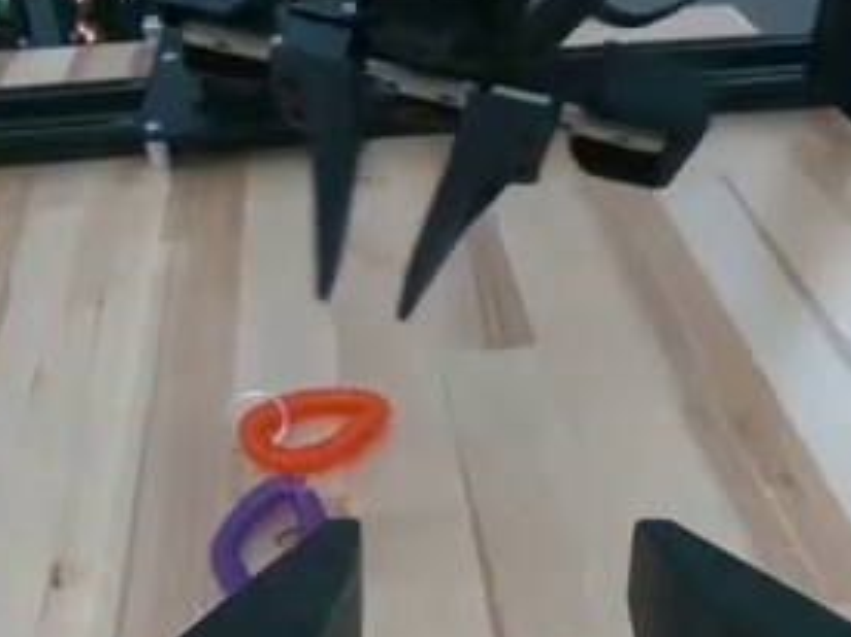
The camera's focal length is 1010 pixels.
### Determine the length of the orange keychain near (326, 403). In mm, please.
58 mm

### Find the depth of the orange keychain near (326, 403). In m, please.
0.411 m

